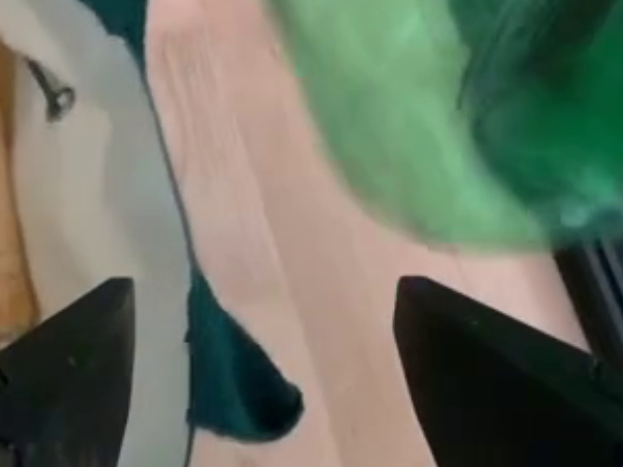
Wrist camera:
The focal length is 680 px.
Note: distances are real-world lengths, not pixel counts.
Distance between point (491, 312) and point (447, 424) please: 1.6 cm
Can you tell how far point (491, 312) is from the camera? 9.7 cm
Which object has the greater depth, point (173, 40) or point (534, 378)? point (173, 40)
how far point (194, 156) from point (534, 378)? 24.2 cm
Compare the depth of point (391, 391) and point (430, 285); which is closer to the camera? point (430, 285)
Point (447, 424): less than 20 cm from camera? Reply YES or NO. YES
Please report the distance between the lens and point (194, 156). 30.0 cm
